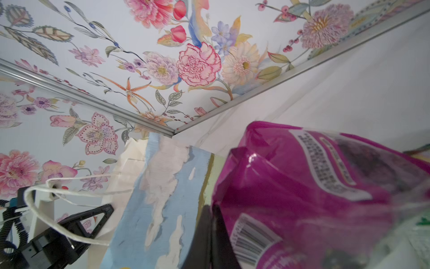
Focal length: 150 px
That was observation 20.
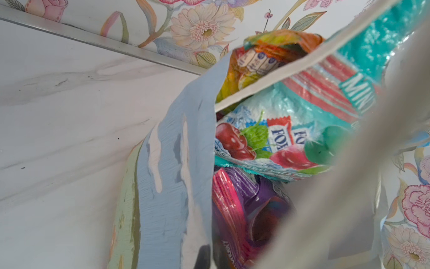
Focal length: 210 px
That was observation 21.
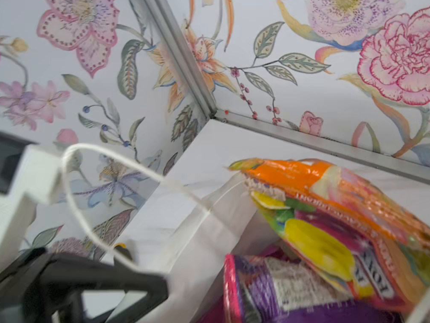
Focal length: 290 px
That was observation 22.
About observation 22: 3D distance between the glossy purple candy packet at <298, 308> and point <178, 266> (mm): 94
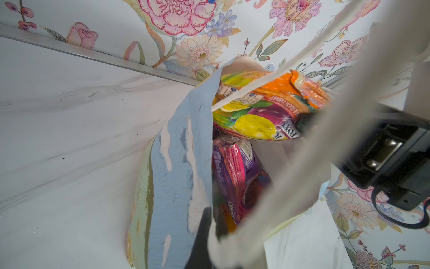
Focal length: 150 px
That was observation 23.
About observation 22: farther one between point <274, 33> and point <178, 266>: point <274, 33>
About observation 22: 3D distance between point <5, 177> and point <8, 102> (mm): 362
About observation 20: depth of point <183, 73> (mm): 481
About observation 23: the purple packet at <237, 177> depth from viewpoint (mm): 159
